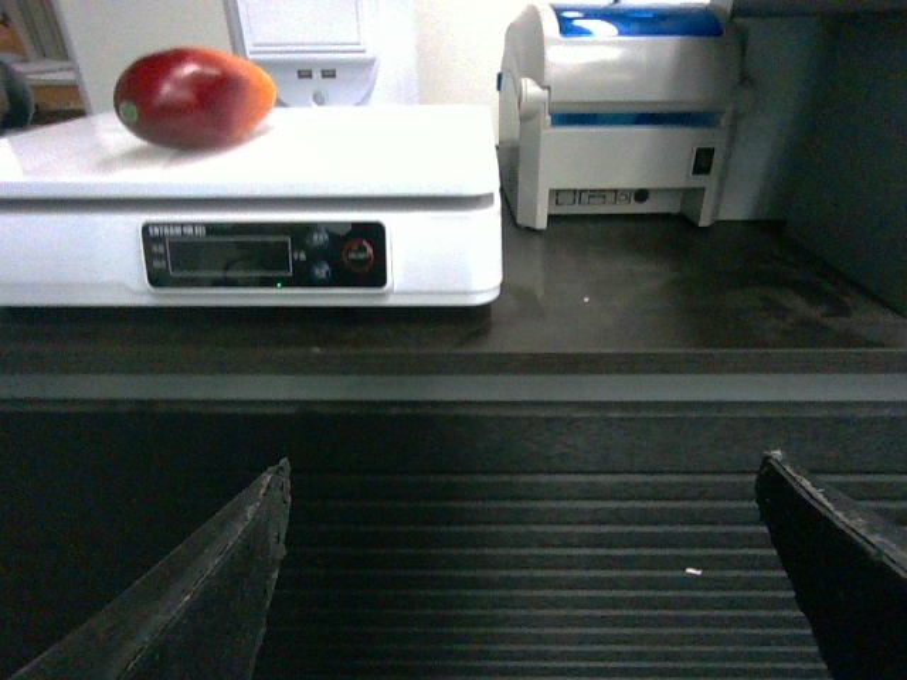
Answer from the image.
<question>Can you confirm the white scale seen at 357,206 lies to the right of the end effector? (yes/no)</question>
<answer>No</answer>
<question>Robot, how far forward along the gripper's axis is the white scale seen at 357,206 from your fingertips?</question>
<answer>222 millimetres</answer>
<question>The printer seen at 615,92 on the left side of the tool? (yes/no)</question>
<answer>No</answer>
